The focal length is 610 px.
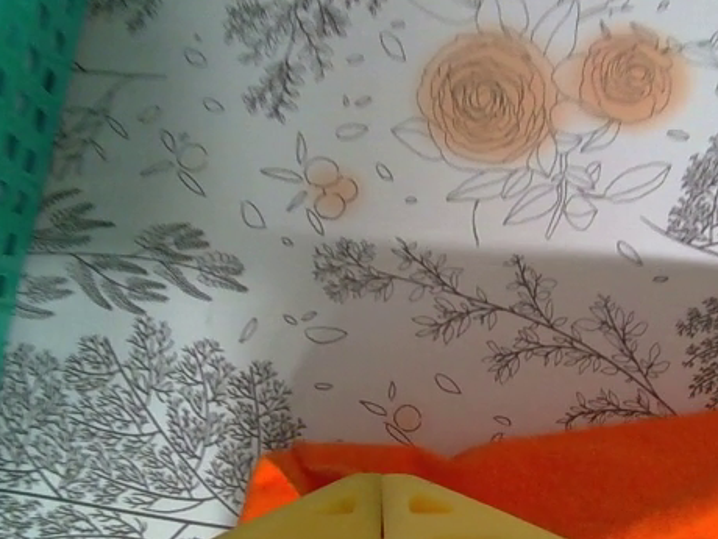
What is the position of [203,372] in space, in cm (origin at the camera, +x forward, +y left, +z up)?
(16.7, 4.3, -2.8)

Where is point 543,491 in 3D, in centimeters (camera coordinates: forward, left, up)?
(15.9, -4.9, -5.9)

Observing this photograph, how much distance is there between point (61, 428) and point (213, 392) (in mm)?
43

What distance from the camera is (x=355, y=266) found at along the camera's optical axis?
0.557 ft

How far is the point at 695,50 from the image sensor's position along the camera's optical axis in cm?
17.5

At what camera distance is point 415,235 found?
0.171 m

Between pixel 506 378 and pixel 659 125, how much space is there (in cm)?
8.5

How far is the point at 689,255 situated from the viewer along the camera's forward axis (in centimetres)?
16.9

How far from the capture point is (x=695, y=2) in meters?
0.177

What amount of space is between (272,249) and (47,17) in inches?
3.07

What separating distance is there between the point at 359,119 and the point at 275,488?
10.4 centimetres

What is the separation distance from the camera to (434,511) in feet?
0.257

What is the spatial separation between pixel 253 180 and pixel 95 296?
0.054m

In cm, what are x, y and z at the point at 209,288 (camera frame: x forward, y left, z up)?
(17.0, 4.1, -0.5)

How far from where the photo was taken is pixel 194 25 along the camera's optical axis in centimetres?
17.8

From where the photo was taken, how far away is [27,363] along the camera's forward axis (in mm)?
168

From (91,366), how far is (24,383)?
1.9cm

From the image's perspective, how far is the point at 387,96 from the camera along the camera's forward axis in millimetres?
175
